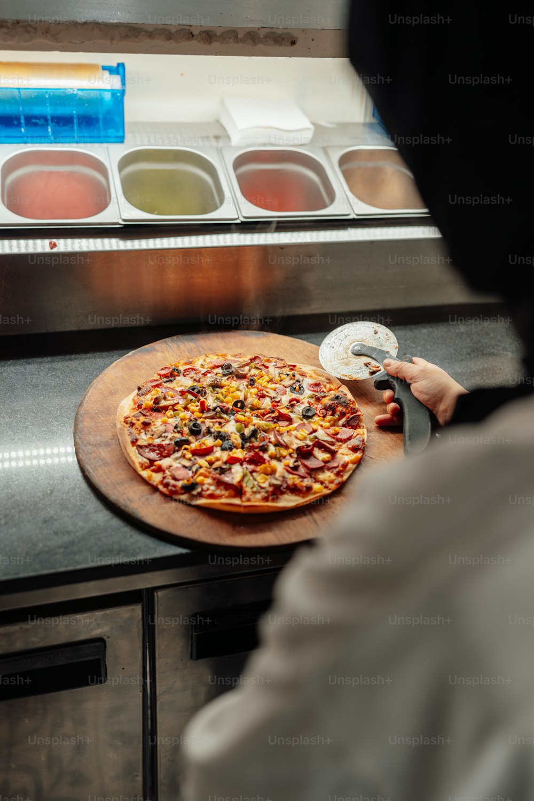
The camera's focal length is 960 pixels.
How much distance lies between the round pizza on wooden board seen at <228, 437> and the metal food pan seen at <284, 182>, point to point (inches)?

About 19.6 inches

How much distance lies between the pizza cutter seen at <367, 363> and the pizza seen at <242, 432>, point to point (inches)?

About 8.2 inches

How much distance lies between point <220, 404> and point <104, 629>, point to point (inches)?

About 12.2 inches

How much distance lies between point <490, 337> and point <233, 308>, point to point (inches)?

About 15.1 inches

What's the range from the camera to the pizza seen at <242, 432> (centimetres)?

About 116.8 centimetres

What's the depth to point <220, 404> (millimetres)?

About 1204 millimetres

